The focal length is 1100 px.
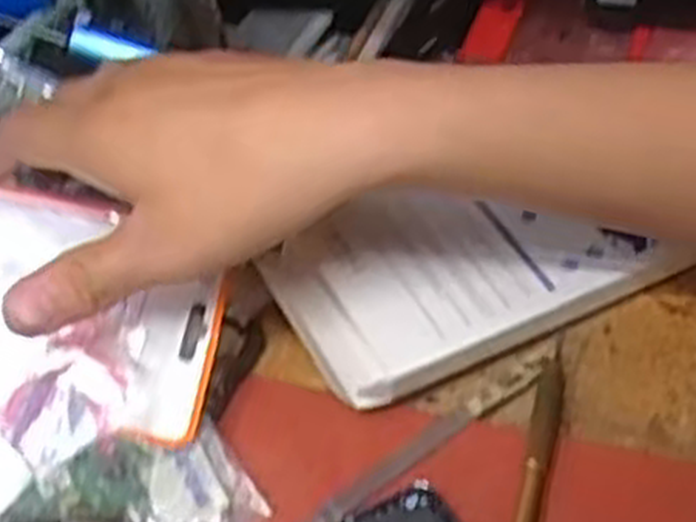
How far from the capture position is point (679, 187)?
362 mm

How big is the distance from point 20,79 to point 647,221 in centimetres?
26.8

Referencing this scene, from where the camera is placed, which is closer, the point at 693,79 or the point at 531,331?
the point at 693,79

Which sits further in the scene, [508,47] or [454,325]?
[508,47]

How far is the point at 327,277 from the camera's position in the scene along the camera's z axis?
0.433 m

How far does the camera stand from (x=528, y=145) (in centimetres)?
34.9

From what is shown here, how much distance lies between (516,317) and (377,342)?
0.053 m

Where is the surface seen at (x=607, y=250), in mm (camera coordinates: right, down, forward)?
(102, -4, 432)

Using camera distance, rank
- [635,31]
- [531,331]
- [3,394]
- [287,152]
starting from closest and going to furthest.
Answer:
[287,152] < [3,394] < [531,331] < [635,31]

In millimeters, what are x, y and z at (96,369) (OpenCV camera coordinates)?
(-88, 38, 392)

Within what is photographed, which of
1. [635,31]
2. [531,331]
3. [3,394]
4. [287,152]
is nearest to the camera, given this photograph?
[287,152]

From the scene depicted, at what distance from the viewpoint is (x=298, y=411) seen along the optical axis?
1.392 ft

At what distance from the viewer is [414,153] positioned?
1.146 feet

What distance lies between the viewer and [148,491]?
1.275 feet

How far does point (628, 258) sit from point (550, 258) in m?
0.030

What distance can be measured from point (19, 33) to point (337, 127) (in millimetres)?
223

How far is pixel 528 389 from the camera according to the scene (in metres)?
0.418

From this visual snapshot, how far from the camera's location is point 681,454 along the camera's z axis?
1.296ft

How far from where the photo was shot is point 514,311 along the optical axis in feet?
1.373

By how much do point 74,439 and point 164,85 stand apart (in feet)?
0.411

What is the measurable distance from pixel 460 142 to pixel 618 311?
0.129 meters

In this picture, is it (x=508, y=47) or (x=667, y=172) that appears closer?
(x=667, y=172)

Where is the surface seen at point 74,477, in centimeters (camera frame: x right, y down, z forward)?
(-9.3, 7.4, 38.1)
